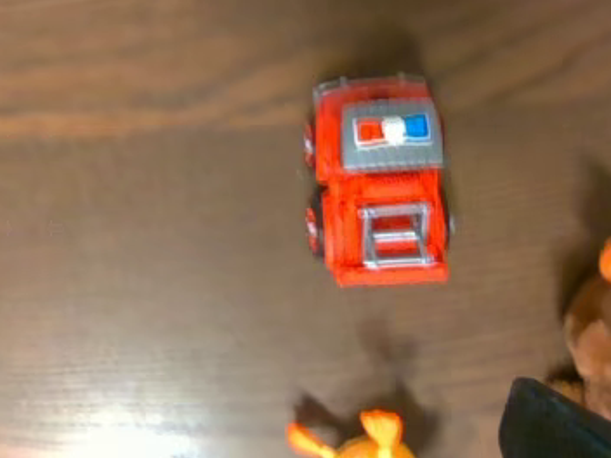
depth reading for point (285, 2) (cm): 30.2
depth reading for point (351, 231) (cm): 25.6
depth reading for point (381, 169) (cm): 24.3
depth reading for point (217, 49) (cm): 30.1
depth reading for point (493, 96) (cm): 30.5
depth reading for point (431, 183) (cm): 25.1
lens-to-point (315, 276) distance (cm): 30.1
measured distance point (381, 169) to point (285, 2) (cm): 12.1
